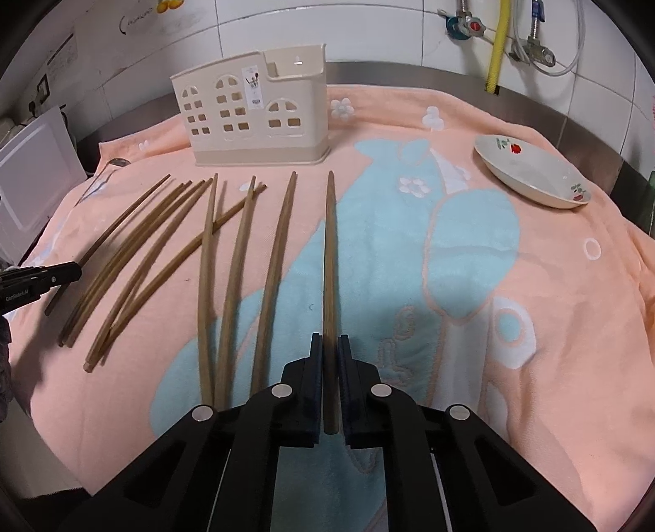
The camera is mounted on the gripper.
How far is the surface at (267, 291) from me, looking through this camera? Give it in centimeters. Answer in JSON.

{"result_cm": 15.8}

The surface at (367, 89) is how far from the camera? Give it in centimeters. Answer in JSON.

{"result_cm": 31.8}

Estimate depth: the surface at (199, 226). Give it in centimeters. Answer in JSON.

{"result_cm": 21.4}

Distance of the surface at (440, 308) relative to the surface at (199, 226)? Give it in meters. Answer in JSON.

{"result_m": 0.210}

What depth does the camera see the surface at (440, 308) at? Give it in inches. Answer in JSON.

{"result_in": 5.6}

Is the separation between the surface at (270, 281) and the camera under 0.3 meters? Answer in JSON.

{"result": true}

